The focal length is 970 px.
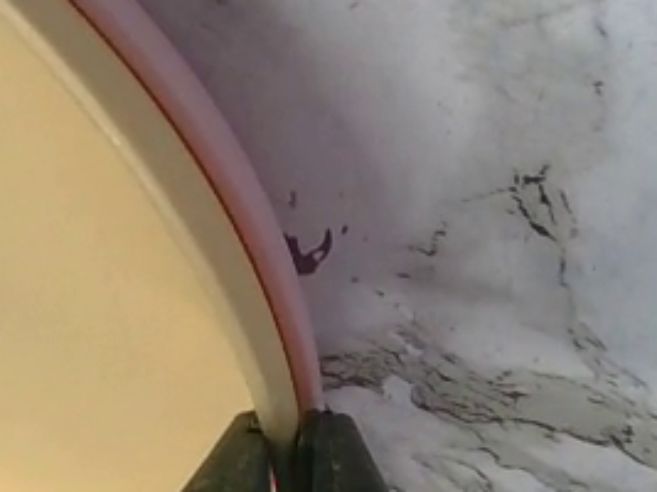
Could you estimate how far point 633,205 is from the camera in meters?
0.146

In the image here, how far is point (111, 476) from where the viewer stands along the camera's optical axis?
19.8 centimetres

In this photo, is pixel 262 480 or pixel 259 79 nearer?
pixel 262 480

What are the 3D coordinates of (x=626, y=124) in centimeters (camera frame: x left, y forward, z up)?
(-4.3, 14.0, 1.7)

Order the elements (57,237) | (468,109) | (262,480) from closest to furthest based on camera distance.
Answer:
(262,480) < (468,109) < (57,237)

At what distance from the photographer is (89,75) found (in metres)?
0.116

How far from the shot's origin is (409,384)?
0.182 meters

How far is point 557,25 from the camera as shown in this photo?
0.136m

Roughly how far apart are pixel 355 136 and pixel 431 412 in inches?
2.30

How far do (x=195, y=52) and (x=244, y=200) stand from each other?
0.123ft

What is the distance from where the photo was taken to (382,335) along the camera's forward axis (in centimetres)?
17.8

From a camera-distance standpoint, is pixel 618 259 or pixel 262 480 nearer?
pixel 262 480

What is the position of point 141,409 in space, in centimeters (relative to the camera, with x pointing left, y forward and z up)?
(3.5, 18.1, -3.1)

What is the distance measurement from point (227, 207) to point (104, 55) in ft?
0.080

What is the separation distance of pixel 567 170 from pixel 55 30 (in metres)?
0.076

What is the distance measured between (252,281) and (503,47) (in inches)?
1.95

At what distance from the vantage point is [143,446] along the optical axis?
187mm

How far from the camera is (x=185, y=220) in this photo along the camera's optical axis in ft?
0.395

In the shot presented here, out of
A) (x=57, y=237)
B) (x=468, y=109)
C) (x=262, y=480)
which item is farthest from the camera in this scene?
(x=57, y=237)

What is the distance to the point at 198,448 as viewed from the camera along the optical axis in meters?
0.178

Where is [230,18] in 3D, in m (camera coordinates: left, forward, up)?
(0.015, 0.153, 0.035)
